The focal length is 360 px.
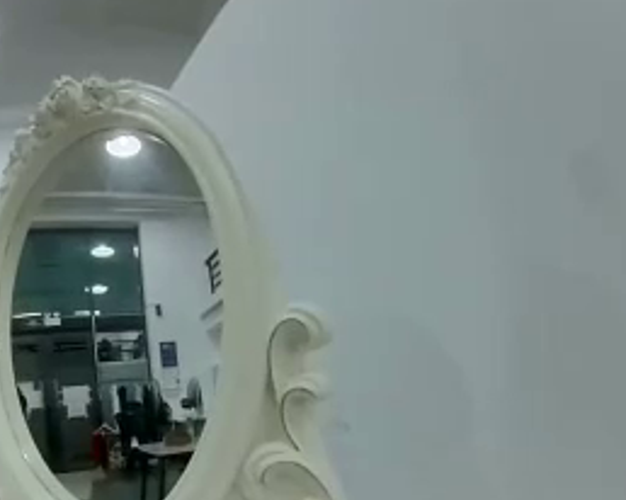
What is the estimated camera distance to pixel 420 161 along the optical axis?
2.084 ft

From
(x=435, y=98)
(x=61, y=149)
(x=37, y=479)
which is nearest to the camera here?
(x=37, y=479)

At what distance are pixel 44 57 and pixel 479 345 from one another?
5.303m

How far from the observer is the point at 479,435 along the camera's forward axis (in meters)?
0.473

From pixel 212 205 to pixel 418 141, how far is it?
39.6cm

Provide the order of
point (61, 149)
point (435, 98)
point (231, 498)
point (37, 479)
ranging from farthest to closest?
point (435, 98) → point (61, 149) → point (37, 479) → point (231, 498)

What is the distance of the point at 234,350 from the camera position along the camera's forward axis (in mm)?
329

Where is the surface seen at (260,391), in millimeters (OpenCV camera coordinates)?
(-43, 126, 318)

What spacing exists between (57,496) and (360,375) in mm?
569

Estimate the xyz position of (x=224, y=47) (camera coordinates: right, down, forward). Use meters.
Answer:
(-0.296, -0.818, 1.476)

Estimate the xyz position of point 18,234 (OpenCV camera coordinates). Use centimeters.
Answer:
(-49.2, -6.6, 52.4)

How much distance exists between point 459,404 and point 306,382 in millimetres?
309

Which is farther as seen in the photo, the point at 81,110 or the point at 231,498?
the point at 81,110

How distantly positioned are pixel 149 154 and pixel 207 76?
1350 millimetres

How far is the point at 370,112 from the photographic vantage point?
0.746m

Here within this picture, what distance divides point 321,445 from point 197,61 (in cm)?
194.8

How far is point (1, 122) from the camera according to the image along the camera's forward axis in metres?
3.795

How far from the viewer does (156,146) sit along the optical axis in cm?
46.6

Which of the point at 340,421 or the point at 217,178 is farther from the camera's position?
the point at 340,421

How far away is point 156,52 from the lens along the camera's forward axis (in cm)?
456.8

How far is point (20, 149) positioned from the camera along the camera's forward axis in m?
0.500

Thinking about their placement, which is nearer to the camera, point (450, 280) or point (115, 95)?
point (115, 95)

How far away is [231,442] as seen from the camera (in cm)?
30.4
